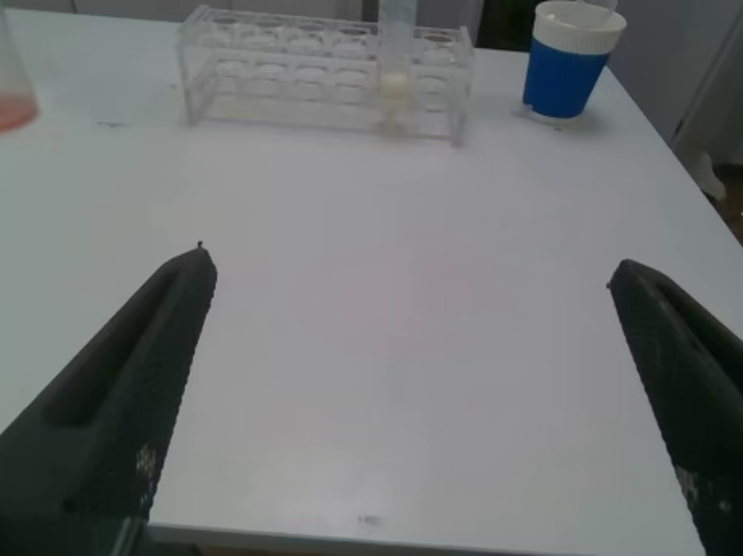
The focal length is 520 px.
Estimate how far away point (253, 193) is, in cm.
38.1
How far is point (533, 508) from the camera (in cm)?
22.7
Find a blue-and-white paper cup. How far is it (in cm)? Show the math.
Pixel: (574, 31)
Edge pixels: (529, 56), (602, 67)
Size in pixels = √((602 − 529)² + (67 − 56)²) = 74 px
Physical size ≈ 6.3 cm
Distance = focal length × physical size ÷ size in pixels = 520 × 6.3 ÷ 74 = 44.3 cm
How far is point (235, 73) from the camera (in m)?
0.45
